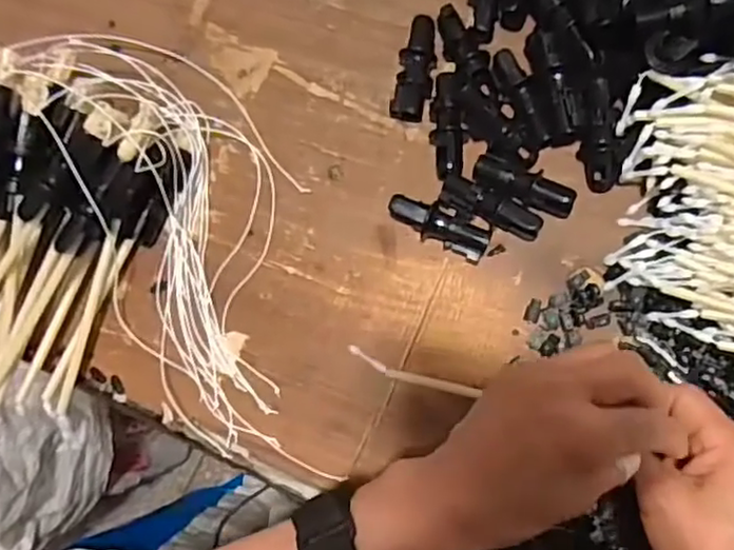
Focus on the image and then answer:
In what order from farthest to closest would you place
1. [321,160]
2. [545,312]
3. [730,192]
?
[321,160]
[545,312]
[730,192]

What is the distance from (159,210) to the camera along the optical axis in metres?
0.468

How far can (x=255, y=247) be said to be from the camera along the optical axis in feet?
1.528

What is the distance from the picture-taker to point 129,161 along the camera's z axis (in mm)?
424

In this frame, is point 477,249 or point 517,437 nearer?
point 517,437

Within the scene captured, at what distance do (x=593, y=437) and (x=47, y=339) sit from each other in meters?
0.348

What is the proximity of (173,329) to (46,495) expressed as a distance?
0.425 metres

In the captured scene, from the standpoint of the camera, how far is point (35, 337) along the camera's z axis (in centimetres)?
45.6

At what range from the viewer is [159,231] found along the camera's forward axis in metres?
0.474

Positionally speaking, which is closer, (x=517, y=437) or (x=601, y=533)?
(x=517, y=437)

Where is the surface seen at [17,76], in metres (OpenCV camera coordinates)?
(-0.200, -0.114, 0.435)

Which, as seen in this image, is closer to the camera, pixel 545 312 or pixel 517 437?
pixel 517 437

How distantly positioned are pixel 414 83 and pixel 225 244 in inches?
6.41

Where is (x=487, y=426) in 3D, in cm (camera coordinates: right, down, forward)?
(5.2, 6.5, 28.6)

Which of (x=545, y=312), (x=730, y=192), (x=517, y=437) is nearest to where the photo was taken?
(x=517, y=437)

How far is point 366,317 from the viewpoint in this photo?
1.453ft

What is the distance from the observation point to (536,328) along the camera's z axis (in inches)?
16.53

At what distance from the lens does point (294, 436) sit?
431 mm

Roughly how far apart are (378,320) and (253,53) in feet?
0.679

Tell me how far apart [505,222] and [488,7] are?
147mm

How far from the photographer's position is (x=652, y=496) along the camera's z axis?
0.301 m

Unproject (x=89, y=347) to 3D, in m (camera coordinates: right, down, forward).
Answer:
(-0.175, 0.048, 0.460)

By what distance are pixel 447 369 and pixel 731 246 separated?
183 mm
